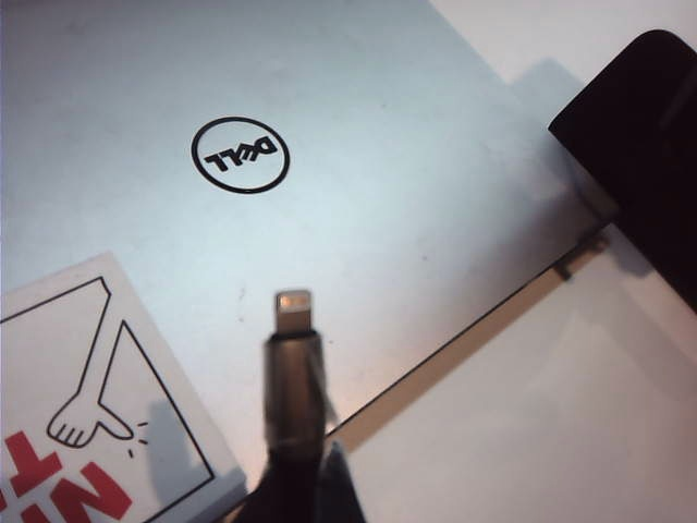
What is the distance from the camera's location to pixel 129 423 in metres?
0.151

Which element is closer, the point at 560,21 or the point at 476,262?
the point at 476,262

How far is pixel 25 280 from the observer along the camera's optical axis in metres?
0.162

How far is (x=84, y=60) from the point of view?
0.210m

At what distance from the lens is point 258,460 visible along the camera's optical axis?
0.515 feet

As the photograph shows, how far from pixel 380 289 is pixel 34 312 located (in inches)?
4.70

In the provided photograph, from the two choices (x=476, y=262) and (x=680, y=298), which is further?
(x=680, y=298)

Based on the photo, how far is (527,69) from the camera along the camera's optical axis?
1.079 feet

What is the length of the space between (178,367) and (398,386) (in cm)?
8.6

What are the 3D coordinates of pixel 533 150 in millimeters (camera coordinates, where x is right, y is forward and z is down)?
(93, 264, -60)

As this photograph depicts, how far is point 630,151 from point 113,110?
24.2 centimetres

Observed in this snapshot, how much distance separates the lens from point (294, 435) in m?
0.075

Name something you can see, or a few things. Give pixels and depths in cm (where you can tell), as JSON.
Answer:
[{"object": "round logo", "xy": [240, 156], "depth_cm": 20.9}, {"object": "charging cable", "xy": [293, 376]}, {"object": "sticker", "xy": [75, 403], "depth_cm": 15.0}]

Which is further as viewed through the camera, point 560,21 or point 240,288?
point 560,21

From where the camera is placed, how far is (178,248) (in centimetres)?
18.2

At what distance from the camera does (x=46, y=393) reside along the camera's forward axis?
5.86 inches

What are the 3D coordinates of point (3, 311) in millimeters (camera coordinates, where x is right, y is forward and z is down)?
(-112, 156, 15)

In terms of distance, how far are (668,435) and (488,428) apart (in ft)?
0.300
